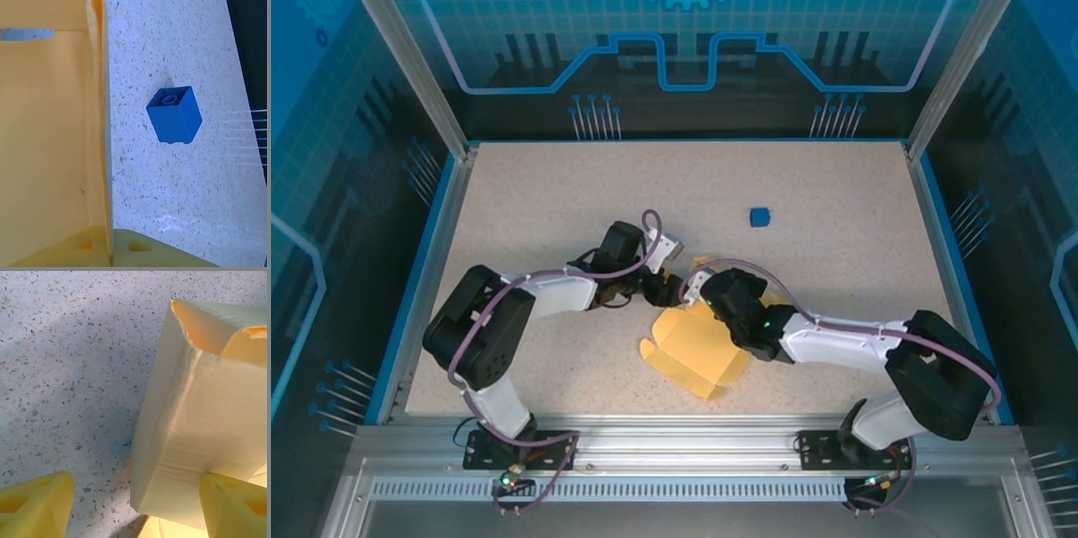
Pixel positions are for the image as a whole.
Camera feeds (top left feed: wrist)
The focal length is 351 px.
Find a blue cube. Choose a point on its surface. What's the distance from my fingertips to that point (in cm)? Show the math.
Where the fingertips would meet: pixel (112, 245), depth ≈ 9.3 cm
Blue cube: pixel (174, 114), depth ≈ 29.2 cm
Forward = object depth - fingertip depth = 29.2 - 9.3 = 19.9 cm
Right of the fingertips ≈ 5.4 cm
Down from the fingertips ≈ -3.6 cm
Total distance = √(forward² + right² + down²) = √(19.9² + 5.4² + (-3.6)²) = 20.9 cm
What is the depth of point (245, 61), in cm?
54.4
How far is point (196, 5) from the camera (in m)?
0.40
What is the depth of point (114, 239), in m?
0.08
